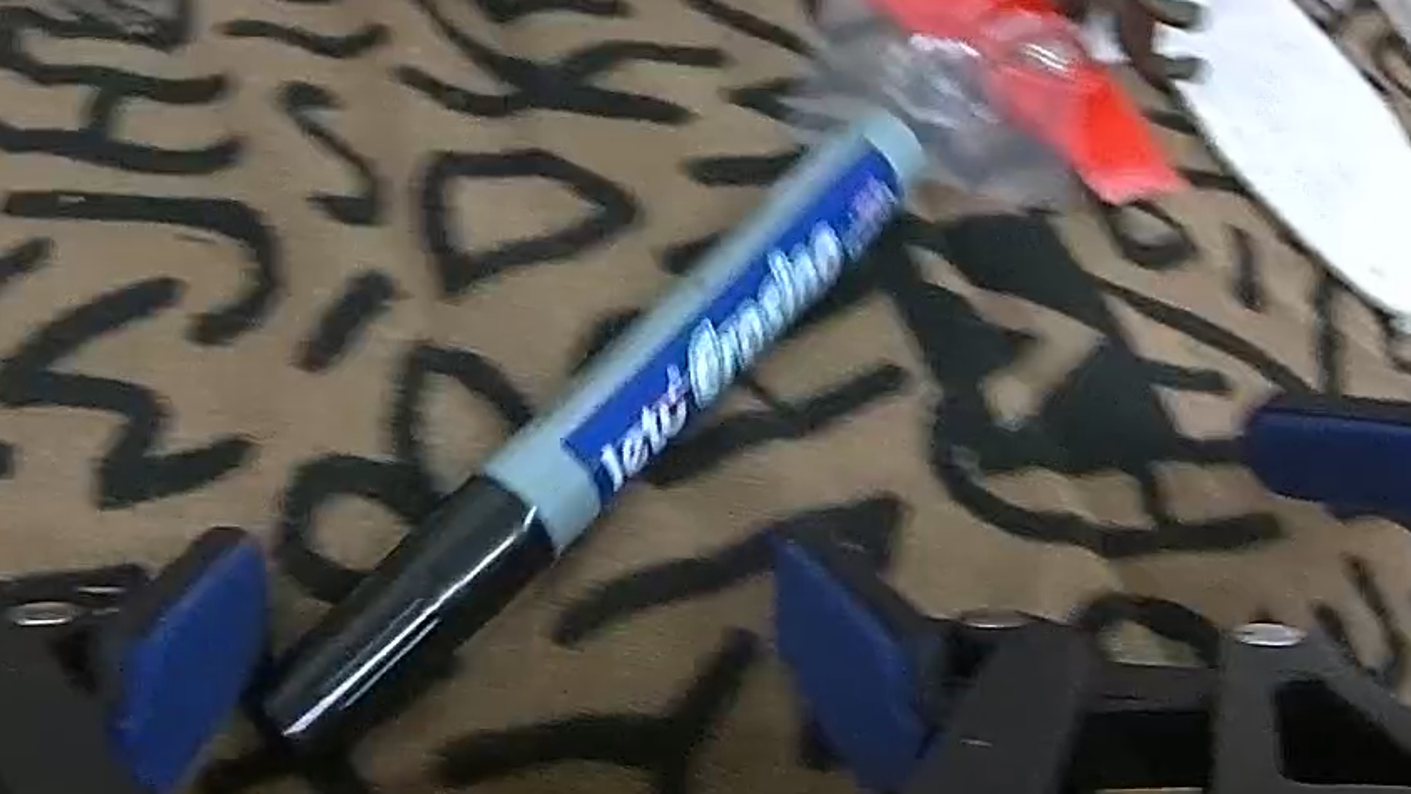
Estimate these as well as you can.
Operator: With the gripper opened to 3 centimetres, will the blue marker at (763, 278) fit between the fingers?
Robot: Yes.
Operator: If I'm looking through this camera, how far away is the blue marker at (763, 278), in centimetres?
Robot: 18.2
